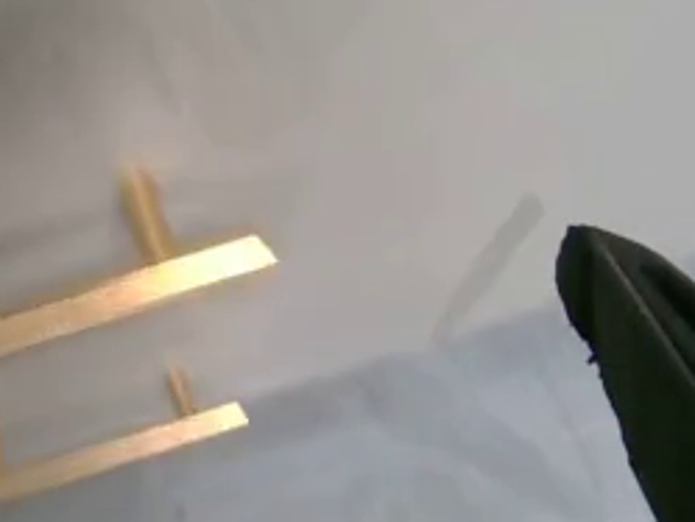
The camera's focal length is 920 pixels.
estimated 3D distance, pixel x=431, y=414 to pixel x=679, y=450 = 59.1 cm
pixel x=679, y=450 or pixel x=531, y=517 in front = Pixel x=679, y=450
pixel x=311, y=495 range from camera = 66.4 cm
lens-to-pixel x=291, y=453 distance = 66.6 cm
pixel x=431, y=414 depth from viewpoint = 69.0 cm
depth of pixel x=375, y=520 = 67.1 cm
